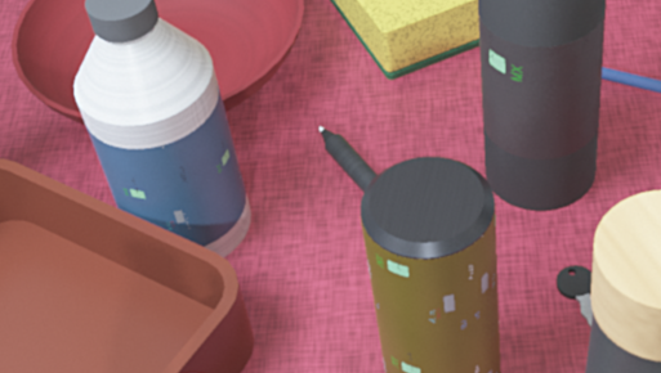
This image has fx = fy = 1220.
* **nearer item, the key seen at (577,288) vs the spot at pixel (196,36):** the key seen at (577,288)
* **nearer item, the spot at pixel (447,234) vs the bottle seen at (160,121):** the spot at pixel (447,234)
* **nearer item, the spot at pixel (602,281) vs the spot at pixel (83,283):** the spot at pixel (602,281)
* **nearer item, the spot at pixel (461,265) vs the spot at pixel (152,252):** the spot at pixel (461,265)
* **the spot at pixel (83,283) → the key seen at (577,288) length:** 253 mm
* **the spot at pixel (589,157) depth value:** 619 mm
